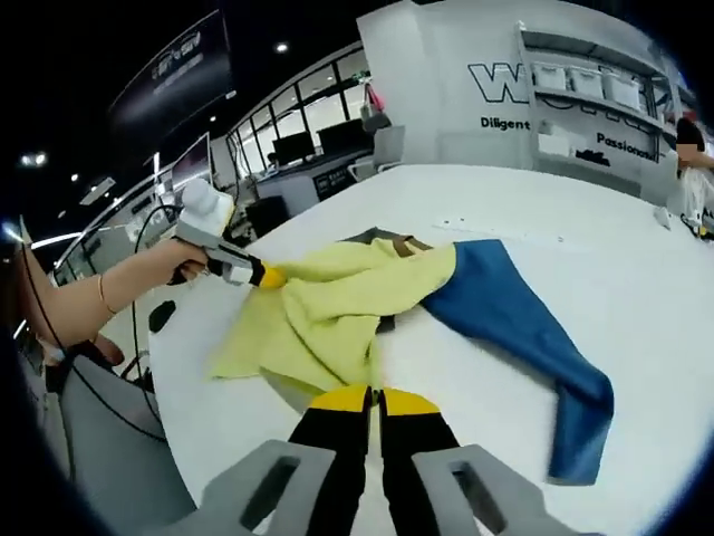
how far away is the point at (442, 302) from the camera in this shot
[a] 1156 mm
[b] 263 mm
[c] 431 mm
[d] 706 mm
[b] 263 mm
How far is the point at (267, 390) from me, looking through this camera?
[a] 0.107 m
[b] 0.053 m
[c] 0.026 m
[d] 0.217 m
[d] 0.217 m
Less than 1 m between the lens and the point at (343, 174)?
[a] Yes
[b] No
[b] No
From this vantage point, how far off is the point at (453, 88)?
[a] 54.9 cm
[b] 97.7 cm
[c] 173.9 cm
[c] 173.9 cm
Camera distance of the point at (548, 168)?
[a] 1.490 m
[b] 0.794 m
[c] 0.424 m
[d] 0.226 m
[a] 1.490 m
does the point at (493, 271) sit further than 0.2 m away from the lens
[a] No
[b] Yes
[b] Yes
